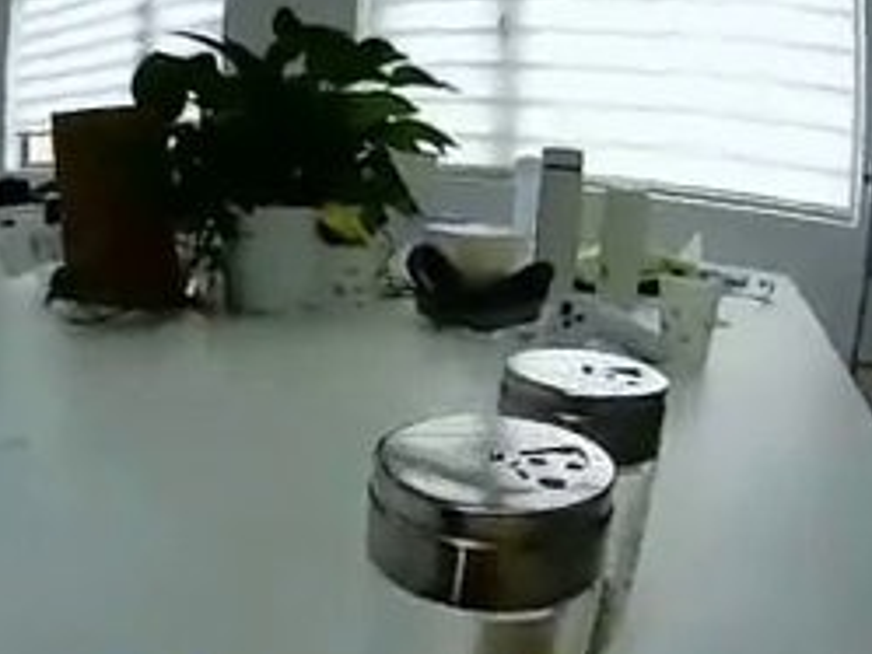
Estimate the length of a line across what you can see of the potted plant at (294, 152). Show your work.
Real span ≈ 29.1 cm
Opposite edges: (177, 195), (414, 110)
Span in the image = √((414 - 177)² + (195 - 110)²) = 252 px
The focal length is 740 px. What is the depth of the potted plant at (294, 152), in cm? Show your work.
Depth = focal length · real span / span in the image = 740 · 29.1 / 252 = 85.5 cm
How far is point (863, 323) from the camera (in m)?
1.58
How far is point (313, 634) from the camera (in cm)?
27.8
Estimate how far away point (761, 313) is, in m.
1.03
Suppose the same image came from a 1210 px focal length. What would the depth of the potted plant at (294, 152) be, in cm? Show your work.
Depth = focal length · real span / span in the image = 1210 · 29.1 / 252 = 139.7 cm
